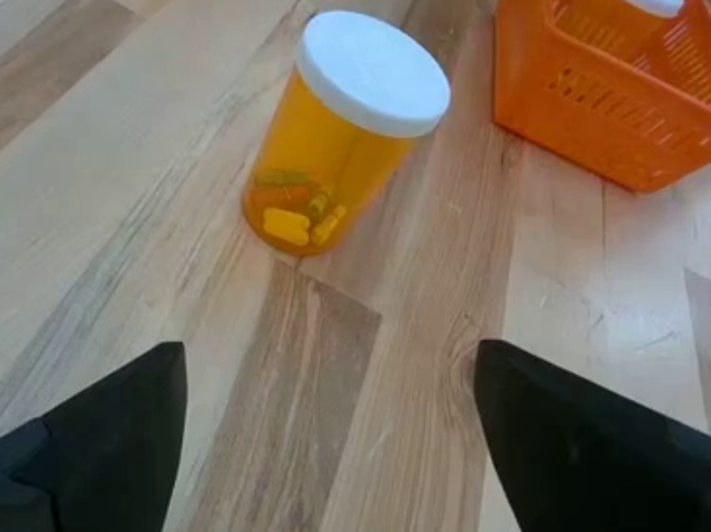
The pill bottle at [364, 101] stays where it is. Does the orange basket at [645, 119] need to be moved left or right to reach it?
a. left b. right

a. left

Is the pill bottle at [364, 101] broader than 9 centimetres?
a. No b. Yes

a. No

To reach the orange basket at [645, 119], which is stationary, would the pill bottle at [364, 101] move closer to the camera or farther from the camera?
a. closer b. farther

b. farther

